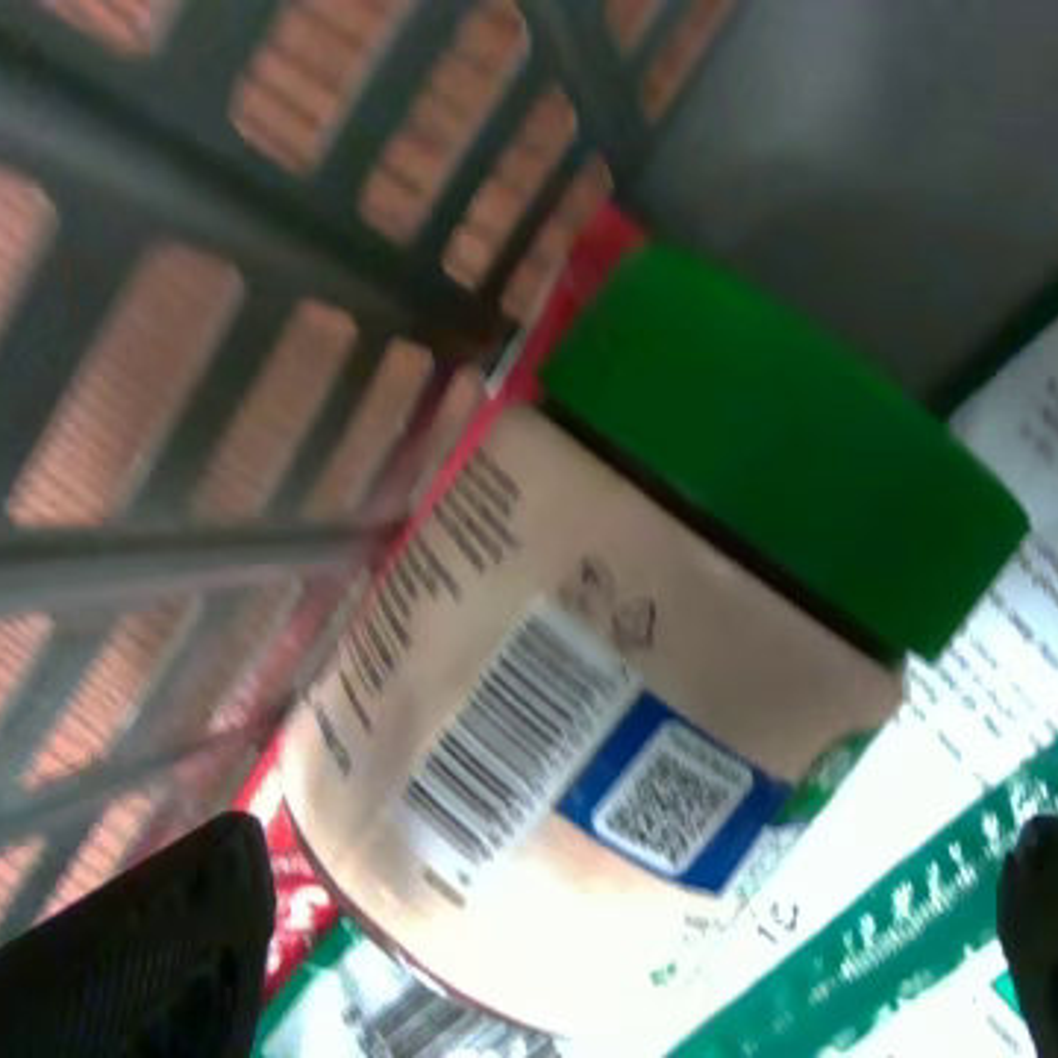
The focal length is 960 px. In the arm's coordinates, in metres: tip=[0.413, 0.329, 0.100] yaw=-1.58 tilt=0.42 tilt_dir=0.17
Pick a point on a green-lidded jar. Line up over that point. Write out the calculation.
Green-lidded jar: pixel (650, 589)
Spot straight below the gripper: (623, 843)
Gap right in the picture ≈ 0.003 m
Gap up in the picture ≈ 0.028 m
Picture right, in the arm's axes = (cos(yaw), sin(yaw)) = (cos(-1.58), sin(-1.58)) = (-0.009, -1.000)
Picture up, in the arm's axes = (-sin(yaw), cos(yaw)) = (1.000, -0.009)
Move = gap right × picture right + gap up × picture up = 0.003 × (-0.009, -1.000) + 0.028 × (1.000, -0.009) = (0.028, -0.003) m
Goal = tip + move = (0.413, 0.329) + (0.028, -0.003) = (0.441, 0.326) m
Length of the move = √(0.028² + (-0.003)²) = 0.028 m
Lined up before moving (within 0.02 m)? 0.028 ≥ 0.02, so no
